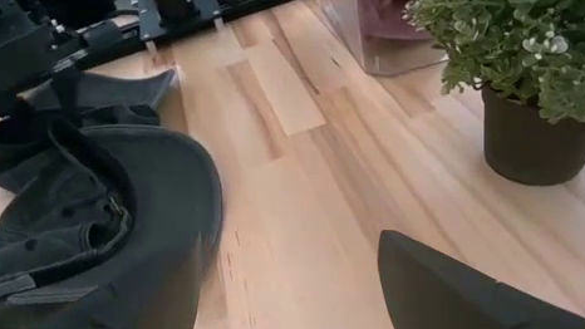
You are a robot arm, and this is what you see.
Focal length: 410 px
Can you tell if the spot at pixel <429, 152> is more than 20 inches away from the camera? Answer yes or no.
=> No
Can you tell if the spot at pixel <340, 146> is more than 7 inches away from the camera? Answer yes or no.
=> Yes
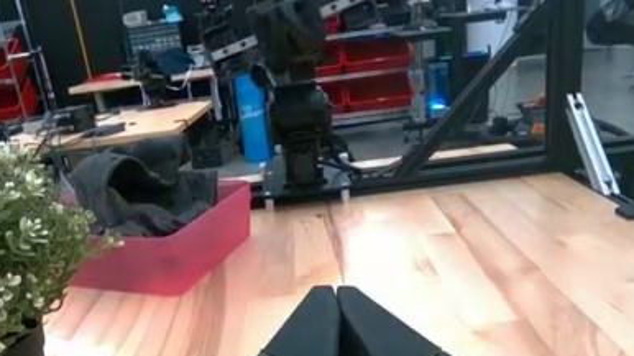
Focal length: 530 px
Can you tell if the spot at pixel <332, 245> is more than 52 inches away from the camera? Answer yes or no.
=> No
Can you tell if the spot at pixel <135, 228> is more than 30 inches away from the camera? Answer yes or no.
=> No
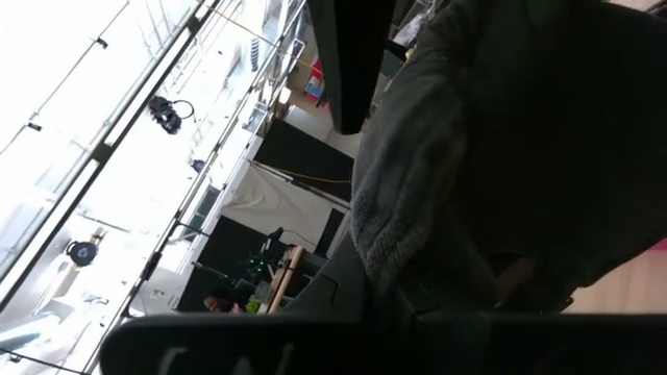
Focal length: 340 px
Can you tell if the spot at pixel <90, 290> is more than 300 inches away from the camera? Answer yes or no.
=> No
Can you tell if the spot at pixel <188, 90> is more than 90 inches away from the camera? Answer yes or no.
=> Yes
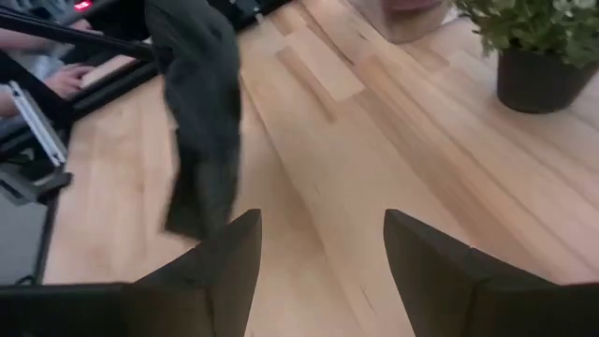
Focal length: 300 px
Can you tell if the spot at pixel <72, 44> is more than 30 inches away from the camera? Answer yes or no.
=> No
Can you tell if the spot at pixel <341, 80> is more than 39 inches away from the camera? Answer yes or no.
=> No
